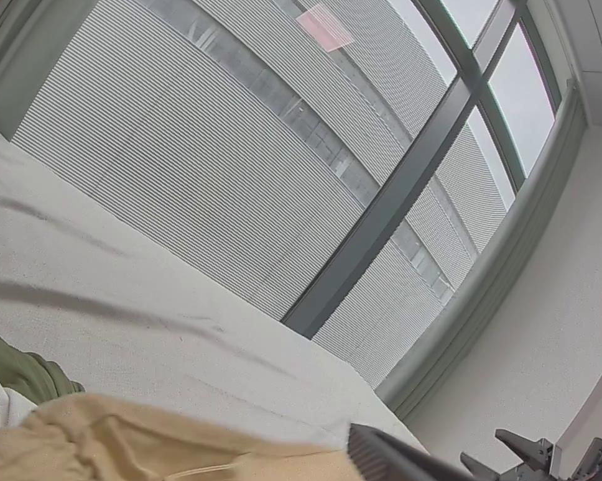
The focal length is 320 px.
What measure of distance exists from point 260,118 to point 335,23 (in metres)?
0.533

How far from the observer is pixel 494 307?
6.329 ft

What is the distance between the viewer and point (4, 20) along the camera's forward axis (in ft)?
1.765

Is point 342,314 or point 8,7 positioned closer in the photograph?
point 8,7

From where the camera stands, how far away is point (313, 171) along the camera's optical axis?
133.6 cm

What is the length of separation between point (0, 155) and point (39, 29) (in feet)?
1.352

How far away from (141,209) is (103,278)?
662mm

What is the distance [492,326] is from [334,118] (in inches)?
62.38

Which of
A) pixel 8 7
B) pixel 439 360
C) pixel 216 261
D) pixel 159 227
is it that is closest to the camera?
pixel 8 7

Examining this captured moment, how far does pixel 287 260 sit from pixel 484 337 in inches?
55.85

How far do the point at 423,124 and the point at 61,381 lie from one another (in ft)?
5.813

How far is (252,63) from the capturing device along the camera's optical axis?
1.096 meters

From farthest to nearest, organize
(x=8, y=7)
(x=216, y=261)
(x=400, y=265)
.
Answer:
(x=400, y=265) > (x=216, y=261) > (x=8, y=7)

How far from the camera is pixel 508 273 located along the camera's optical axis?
6.318 ft

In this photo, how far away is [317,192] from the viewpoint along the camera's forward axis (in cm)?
137.6

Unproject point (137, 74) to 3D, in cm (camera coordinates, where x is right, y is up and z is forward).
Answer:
(-49.9, 56.1, 90.0)

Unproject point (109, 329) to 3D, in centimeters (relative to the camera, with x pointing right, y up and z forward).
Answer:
(-21.4, -10.1, 31.3)

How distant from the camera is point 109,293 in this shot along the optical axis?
15.22 inches

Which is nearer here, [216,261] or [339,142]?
[216,261]

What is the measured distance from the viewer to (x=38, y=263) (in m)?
0.304

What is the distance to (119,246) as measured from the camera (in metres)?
0.613

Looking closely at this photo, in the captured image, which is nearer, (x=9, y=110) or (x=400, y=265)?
(x=9, y=110)

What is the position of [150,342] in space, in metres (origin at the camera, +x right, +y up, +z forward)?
(-0.185, -0.129, 0.362)
